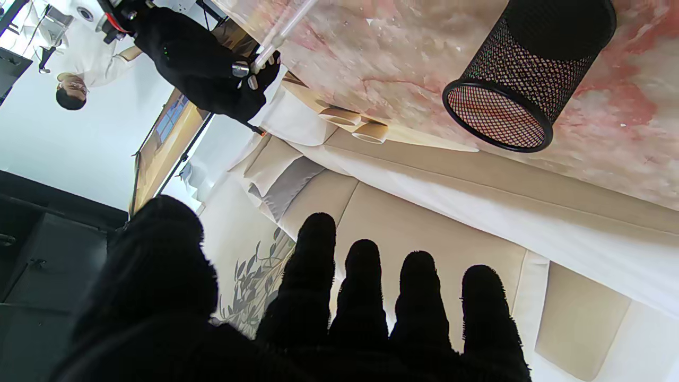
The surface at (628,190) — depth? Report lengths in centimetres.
39.2 cm

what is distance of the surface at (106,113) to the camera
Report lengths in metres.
3.040 m

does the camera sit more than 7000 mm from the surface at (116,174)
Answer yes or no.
no

